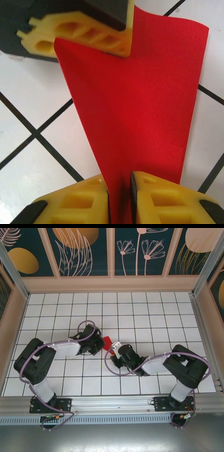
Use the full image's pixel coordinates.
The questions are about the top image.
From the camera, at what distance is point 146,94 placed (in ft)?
0.400

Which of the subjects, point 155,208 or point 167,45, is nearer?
point 155,208

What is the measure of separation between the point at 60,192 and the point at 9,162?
0.215 ft

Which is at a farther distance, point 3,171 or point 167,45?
point 167,45

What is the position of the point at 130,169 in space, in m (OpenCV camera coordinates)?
(0.011, 0.033, 0.105)

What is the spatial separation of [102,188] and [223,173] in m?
0.076

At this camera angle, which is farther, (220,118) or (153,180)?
(220,118)

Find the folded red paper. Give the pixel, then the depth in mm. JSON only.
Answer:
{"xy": [133, 107], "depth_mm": 118}

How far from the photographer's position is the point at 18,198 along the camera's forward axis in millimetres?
109

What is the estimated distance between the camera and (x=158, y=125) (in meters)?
0.114

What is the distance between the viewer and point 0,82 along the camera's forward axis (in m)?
0.145

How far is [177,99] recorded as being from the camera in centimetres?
12.1

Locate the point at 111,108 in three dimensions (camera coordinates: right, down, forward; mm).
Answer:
(0, -2, 114)

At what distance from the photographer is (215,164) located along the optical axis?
0.350ft

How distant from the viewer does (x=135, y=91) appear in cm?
12.2

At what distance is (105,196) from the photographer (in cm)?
6.7

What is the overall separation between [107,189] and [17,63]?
0.129 meters

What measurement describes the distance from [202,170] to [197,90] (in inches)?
2.16
